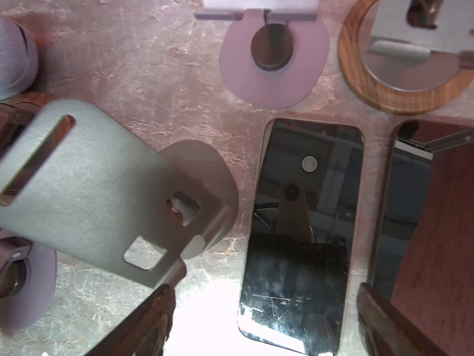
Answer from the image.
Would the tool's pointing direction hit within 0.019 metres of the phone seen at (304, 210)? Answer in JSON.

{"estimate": false}

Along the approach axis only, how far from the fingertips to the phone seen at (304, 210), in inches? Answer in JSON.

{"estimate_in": 2.2}

